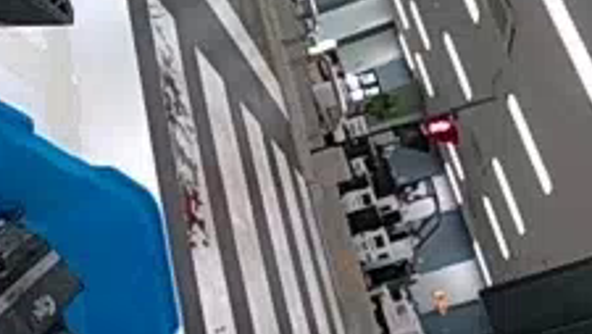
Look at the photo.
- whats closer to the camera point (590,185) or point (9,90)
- I'd say point (9,90).
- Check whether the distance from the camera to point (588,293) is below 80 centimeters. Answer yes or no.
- No
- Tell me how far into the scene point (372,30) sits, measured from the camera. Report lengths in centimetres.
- I'd say 751 centimeters.
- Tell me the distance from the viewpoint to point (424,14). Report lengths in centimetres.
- 737 centimeters, roughly.
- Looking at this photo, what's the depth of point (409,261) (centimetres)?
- Maybe 848 centimeters.
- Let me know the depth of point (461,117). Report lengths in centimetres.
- Looks like 763 centimeters.
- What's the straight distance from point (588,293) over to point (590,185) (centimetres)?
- I get 403 centimeters.
